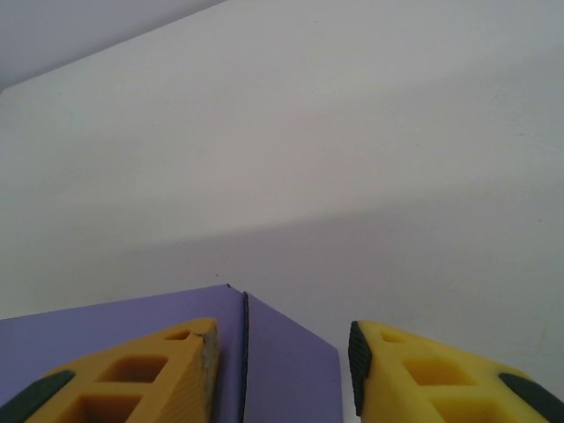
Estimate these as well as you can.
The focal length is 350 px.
The surface at 64,119 sits 459 millimetres from the camera.
Of the two, the surface at 499,196 and the surface at 180,252, the one nearest the camera is the surface at 499,196.
Depth comparison of the surface at 71,23 and the surface at 207,256: the farther is the surface at 71,23.
Relative to the camera, the surface at 308,191 sits at a depth of 241 millimetres.
The camera is separated from the surface at 340,96 by 274 millimetres.
The Euclidean distance from the surface at 499,196 to the surface at 64,119 measures 508 millimetres.
